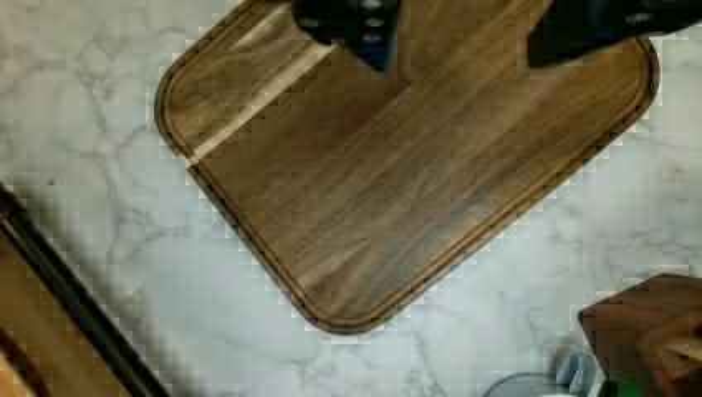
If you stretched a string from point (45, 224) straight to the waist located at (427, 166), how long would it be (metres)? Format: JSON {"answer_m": null}
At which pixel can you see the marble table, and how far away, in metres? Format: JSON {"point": [106, 149], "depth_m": 0.498}
